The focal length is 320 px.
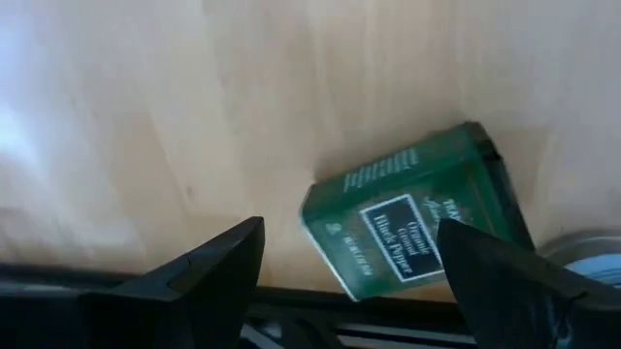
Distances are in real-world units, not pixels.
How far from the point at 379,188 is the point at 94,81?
0.153m

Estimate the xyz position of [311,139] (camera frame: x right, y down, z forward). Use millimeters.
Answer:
(-1, -19, 151)

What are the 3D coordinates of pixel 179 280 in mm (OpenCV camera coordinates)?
(-28, 21, 64)

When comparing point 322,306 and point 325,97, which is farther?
point 322,306

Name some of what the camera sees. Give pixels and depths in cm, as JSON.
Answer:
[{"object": "dark green rectangular spice tin", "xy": [412, 218], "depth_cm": 12.1}]

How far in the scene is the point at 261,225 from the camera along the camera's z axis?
4.26 inches

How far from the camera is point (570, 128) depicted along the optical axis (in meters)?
0.125

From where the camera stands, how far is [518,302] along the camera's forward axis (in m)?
0.065

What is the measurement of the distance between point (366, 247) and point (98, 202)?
180 mm

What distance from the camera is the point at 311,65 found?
0.440 feet

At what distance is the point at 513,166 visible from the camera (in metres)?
0.138

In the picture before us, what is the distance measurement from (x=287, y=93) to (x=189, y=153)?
0.067 m

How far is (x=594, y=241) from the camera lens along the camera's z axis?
14.7 centimetres

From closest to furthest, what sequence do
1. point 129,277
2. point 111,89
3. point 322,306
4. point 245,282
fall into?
point 245,282 → point 111,89 → point 322,306 → point 129,277

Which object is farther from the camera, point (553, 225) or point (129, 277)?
point (129, 277)

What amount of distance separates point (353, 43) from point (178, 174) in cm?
12.0

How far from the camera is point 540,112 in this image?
0.409 ft

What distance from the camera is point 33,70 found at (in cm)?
16.4
